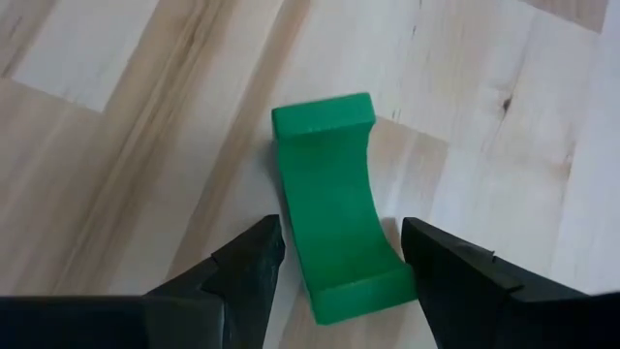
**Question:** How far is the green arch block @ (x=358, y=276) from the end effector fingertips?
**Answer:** 0.021 metres.

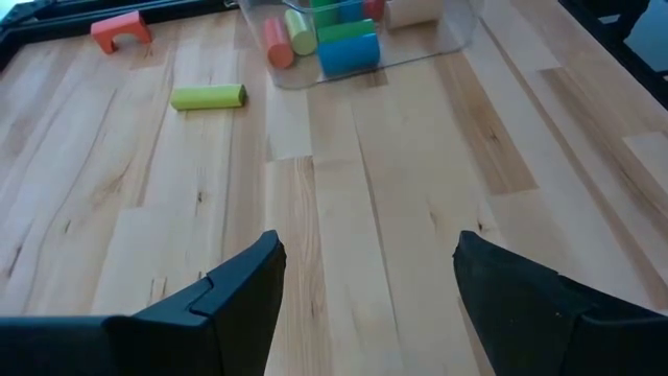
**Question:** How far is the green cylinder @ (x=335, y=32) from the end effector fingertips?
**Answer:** 0.318 metres.

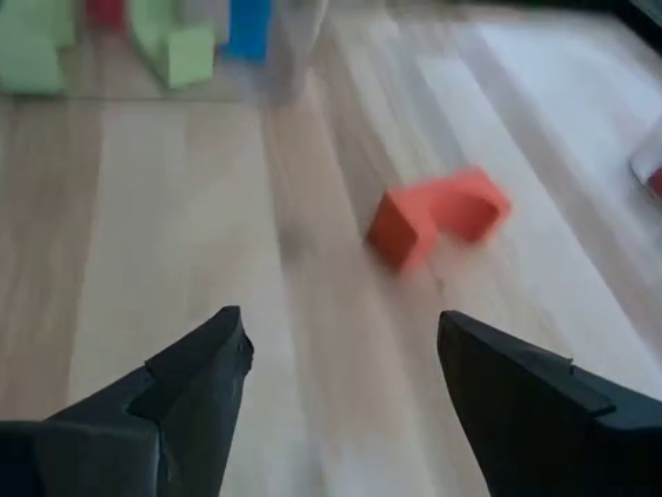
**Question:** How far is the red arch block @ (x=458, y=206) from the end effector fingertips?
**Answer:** 0.145 metres.

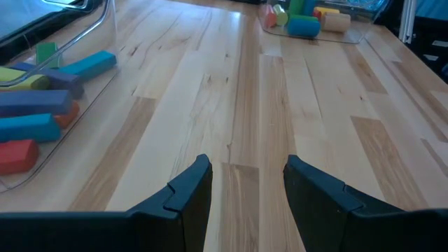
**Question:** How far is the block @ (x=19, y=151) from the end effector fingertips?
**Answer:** 0.210 metres.

